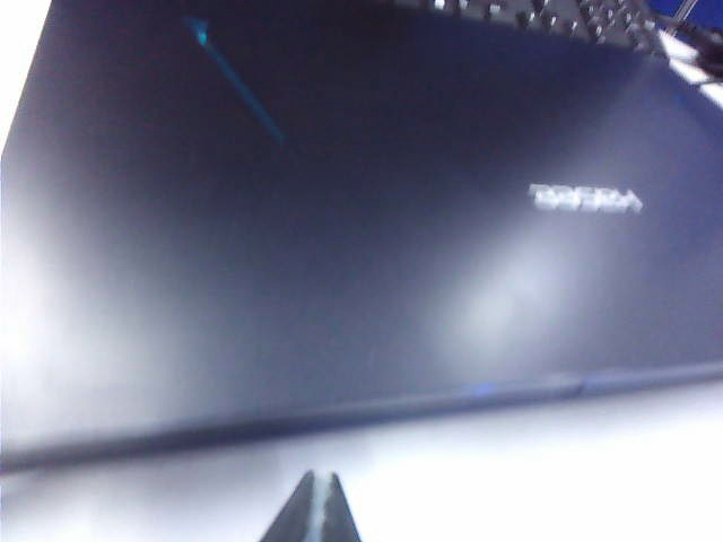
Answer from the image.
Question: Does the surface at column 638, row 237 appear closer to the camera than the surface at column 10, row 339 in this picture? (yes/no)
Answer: no

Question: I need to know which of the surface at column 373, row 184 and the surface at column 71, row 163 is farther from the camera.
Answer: the surface at column 373, row 184

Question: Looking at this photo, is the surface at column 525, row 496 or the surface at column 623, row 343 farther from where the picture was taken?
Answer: the surface at column 623, row 343

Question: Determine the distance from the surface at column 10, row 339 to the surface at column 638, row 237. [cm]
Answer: approx. 18 cm

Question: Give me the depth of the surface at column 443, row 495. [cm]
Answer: approx. 11 cm

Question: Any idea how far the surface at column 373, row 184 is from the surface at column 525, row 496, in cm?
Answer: approx. 9 cm

